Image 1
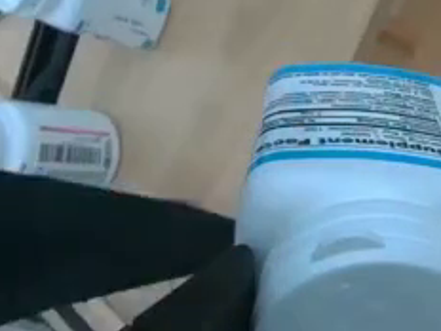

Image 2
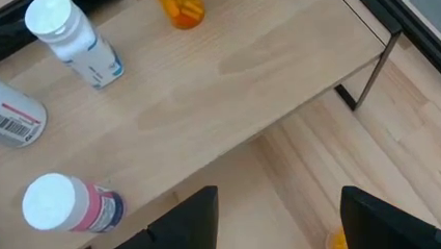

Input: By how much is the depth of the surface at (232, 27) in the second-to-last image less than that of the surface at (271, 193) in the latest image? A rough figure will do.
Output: 9 cm
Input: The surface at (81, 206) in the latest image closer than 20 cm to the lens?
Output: no
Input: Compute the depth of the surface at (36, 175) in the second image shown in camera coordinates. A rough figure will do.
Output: 33 cm
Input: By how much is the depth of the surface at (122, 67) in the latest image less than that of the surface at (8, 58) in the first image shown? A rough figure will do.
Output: 39 cm
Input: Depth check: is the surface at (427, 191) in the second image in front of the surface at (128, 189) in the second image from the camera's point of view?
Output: no
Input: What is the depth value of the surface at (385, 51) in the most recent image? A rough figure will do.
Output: 31 cm
